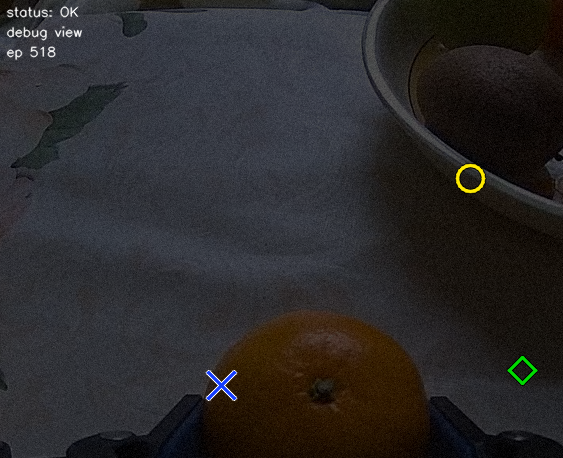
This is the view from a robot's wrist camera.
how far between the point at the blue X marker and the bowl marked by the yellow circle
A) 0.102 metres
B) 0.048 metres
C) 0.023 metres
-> A
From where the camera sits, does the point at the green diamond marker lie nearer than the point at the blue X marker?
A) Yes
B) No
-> B
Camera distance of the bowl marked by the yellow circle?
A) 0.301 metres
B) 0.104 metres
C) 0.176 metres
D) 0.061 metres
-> C
